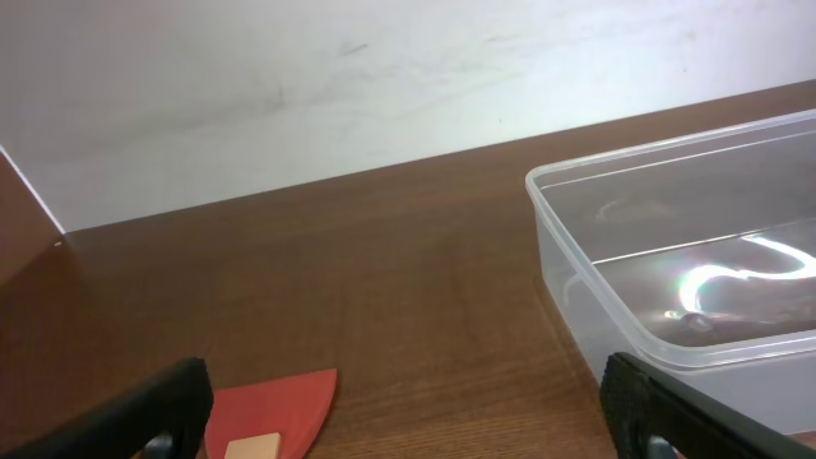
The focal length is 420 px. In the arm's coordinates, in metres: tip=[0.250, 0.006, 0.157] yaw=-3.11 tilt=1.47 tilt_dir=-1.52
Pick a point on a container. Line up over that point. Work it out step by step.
Container: at (676, 218)
Spot straight below the gripper: below the picture
Error right in the picture ≈ 0.198 m
Error up in the picture ≈ 0.228 m
Picture right, in the arm's axes = (cos(yaw), sin(yaw)) = (cos(-3.11), sin(-3.11)) = (-1.000, -0.032)
Picture up, in the arm's axes = (-sin(yaw), cos(yaw)) = (0.032, -1.000)
Move = error right × picture right + error up × picture up = 0.198 × (-1.000, -0.032) + 0.228 × (0.032, -1.000) = (-0.191, -0.234) m
Goal = tip + move = (0.250, 0.006) + (-0.191, -0.234) = (0.059, -0.228) m
Distance to move = √((-0.191)² + (-0.234)²) = 0.302 m
Lined up to begin with (within 0.02 m)? 0.302 ≥ 0.02, so no
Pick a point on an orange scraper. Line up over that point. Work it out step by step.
Orange scraper: at (268, 415)
Spot straight below the gripper: below the picture
Error right in the picture ≈ -0.127 m
Error up in the picture ≈ 0.108 m
Picture right, in the arm's axes = (cos(yaw), sin(yaw)) = (cos(-3.11), sin(-3.11)) = (-1.000, -0.032)
Picture up, in the arm's axes = (-sin(yaw), cos(yaw)) = (0.032, -1.000)
Move = error right × picture right + error up × picture up = -0.127 × (-1.000, -0.032) + 0.108 × (0.032, -1.000) = (0.130, -0.104) m
Goal = tip + move = (0.250, 0.006) + (0.130, -0.104) = (0.380, -0.098) m
Distance to move = √(0.130² + (-0.104)²) = 0.166 m
Lined up to begin with (within 0.02 m)? 0.166 ≥ 0.02, so no
